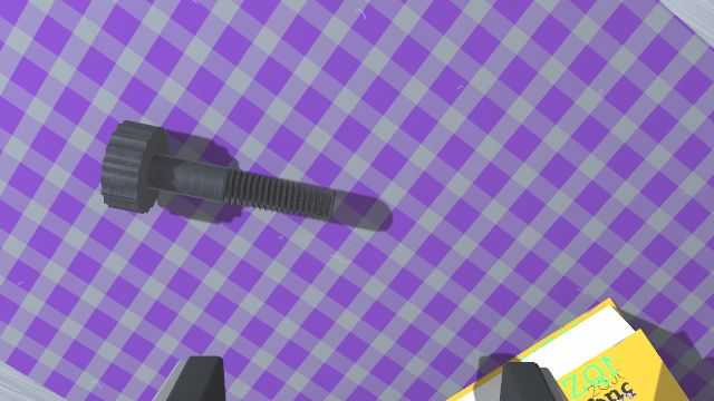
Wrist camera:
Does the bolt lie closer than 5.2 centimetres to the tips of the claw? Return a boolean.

False

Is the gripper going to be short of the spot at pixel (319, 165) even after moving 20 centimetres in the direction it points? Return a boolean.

False

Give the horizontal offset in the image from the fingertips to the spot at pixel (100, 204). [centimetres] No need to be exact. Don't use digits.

Nine centimetres to the left.

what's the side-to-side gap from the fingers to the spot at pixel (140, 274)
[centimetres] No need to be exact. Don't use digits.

Eight centimetres to the left.

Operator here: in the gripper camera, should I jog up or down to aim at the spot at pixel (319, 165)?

Up.

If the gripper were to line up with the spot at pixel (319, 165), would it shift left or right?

Left.

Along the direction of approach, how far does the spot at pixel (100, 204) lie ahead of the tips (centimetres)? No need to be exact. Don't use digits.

Eight centimetres.

